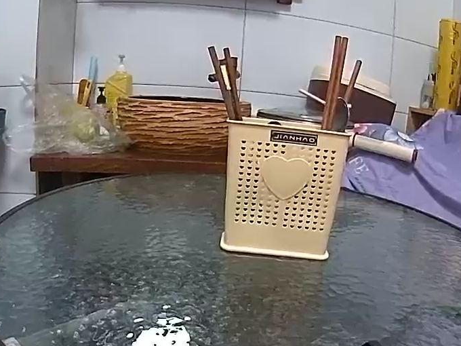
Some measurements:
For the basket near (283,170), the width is 0.130 m.
